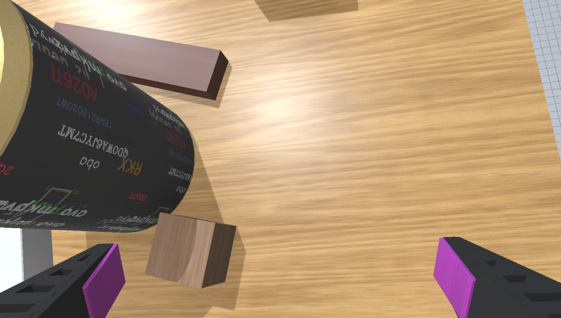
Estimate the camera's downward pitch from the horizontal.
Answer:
72°.
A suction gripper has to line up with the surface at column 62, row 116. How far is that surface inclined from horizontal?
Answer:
90°.
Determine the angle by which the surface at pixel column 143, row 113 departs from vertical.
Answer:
0°.
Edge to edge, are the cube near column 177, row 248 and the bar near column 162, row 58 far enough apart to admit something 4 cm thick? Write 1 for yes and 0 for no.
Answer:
1
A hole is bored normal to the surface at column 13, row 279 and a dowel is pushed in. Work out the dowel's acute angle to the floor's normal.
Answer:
0°.
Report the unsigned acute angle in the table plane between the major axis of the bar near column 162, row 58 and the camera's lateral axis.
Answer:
17°.
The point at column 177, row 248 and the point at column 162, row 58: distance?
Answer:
11 cm.
